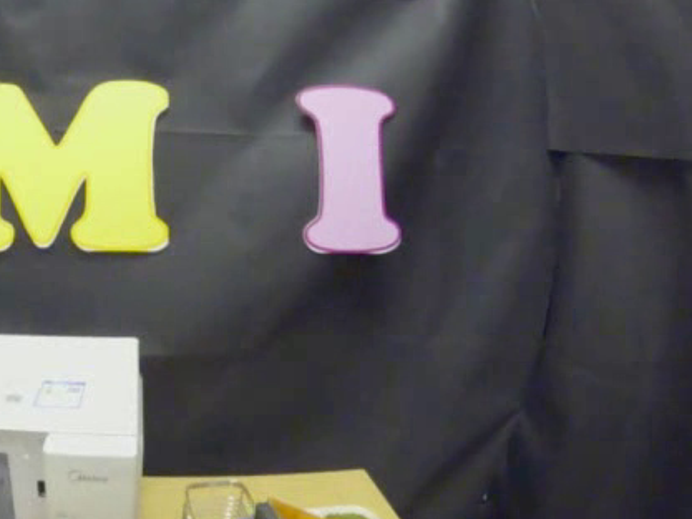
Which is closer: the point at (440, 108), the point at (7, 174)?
The point at (7, 174).
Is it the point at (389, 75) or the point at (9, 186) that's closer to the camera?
The point at (9, 186).
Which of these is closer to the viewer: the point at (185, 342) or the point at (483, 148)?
The point at (185, 342).
